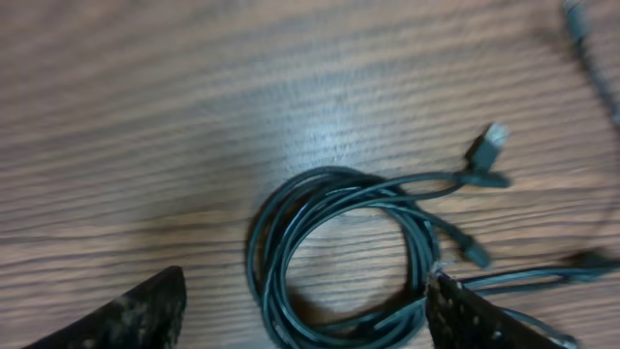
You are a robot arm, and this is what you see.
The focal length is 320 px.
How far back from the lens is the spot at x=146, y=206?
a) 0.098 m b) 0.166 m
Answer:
b)
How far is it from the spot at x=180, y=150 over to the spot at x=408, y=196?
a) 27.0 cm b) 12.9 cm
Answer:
b)
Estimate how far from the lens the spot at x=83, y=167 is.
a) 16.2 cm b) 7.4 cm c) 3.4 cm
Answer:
a)
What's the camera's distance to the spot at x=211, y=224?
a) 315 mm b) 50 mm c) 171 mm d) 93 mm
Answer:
c)
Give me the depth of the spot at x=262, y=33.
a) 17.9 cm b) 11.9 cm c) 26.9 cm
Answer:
a)
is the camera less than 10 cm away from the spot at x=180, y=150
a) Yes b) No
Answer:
b)
